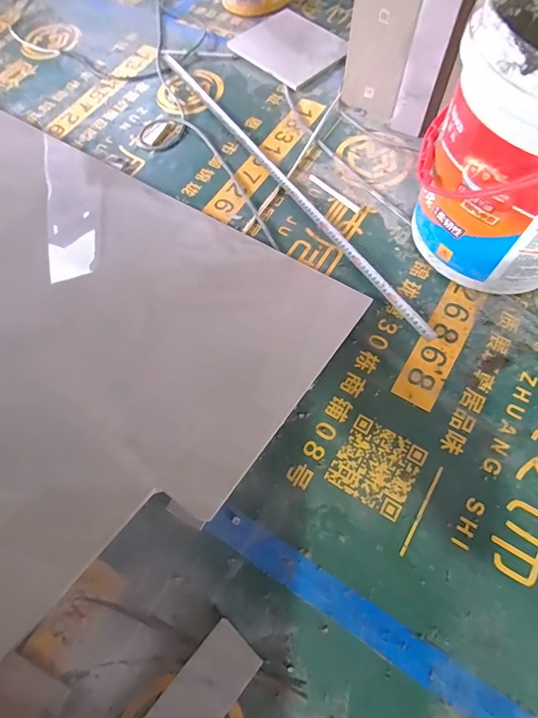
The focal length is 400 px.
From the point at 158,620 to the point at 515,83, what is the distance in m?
0.771

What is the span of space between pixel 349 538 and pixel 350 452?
0.119m

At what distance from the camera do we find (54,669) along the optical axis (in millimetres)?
506

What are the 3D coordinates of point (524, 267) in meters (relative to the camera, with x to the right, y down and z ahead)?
(0.400, -0.142, 0.618)

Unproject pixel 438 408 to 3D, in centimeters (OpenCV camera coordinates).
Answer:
(26.5, 7.7, 61.8)

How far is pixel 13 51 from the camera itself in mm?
1097

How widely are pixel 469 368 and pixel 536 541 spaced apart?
255 millimetres

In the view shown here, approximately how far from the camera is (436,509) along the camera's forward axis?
1.830 feet

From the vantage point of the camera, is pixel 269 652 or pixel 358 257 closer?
pixel 269 652

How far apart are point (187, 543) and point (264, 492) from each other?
0.126m

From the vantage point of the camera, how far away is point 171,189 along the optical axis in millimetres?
835

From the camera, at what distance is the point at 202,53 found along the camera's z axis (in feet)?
3.371

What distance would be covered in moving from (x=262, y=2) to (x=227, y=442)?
1217 mm

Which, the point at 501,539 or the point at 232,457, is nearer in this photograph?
the point at 232,457

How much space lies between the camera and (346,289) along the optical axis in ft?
2.288

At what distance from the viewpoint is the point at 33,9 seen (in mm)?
1183

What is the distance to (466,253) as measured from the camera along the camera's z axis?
0.641 meters

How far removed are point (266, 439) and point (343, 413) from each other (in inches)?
6.78

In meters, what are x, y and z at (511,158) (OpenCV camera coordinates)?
(0.302, -0.249, 0.493)

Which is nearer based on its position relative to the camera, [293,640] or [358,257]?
[293,640]

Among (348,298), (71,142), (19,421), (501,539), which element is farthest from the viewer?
(71,142)

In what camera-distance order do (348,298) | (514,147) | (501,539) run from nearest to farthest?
(514,147) < (501,539) < (348,298)

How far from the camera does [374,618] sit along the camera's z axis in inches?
20.05
